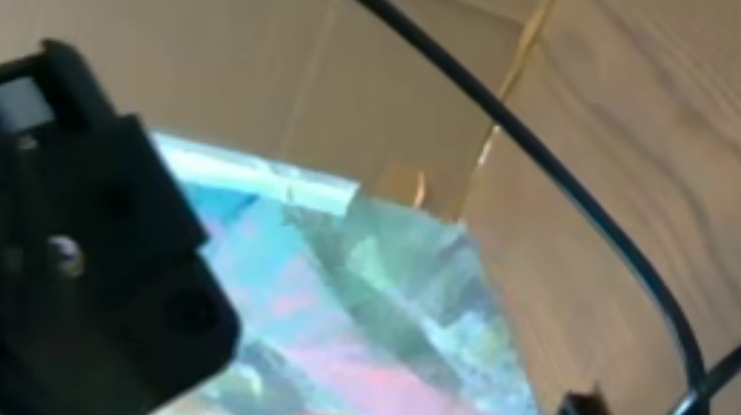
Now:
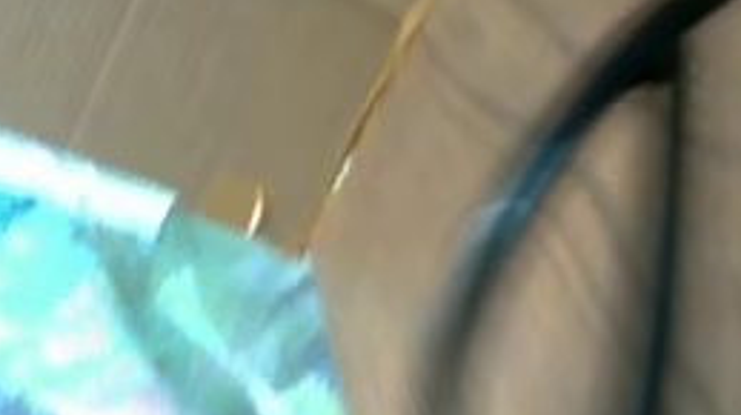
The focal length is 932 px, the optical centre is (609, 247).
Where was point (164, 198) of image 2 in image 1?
[349, 188]
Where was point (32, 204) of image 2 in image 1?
[255, 199]
